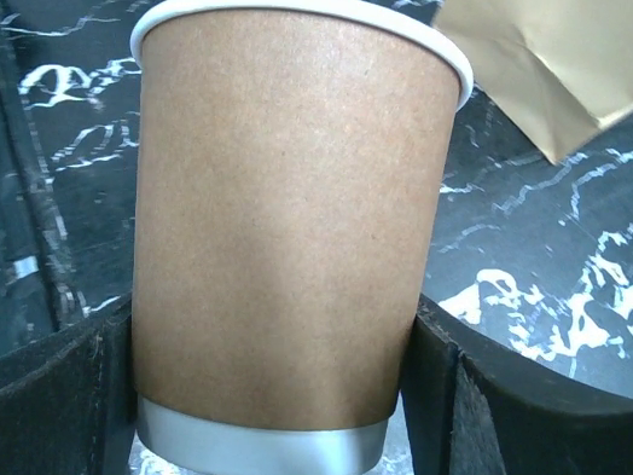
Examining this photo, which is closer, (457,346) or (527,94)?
(457,346)

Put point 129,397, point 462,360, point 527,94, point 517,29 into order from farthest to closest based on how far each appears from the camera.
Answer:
point 527,94
point 517,29
point 129,397
point 462,360

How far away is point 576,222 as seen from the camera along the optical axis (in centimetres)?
29.8

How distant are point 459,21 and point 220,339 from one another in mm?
257

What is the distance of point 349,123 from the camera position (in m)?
0.096

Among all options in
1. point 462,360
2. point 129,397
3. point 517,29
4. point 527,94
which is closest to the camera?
point 462,360

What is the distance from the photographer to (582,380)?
0.274m

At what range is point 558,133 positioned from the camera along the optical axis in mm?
288

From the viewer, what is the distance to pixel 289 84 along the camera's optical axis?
94mm

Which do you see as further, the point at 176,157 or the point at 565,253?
the point at 565,253

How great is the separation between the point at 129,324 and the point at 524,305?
0.225m

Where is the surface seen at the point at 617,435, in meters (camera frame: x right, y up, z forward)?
(0.027, -0.018, 0.048)

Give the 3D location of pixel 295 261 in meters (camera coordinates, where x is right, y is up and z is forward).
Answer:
(-0.004, -0.004, 0.097)

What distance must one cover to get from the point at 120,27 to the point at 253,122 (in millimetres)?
256

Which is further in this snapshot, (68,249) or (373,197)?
(68,249)

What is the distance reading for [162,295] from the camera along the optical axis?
10.5 centimetres

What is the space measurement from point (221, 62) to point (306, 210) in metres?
0.031

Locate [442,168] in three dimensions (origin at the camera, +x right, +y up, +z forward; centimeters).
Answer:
(2.8, 1.5, 11.8)

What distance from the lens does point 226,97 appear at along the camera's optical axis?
0.096 m

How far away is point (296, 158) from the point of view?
0.095 metres

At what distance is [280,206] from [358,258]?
0.060ft

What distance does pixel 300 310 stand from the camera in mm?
99

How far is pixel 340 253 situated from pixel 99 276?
7.97 inches
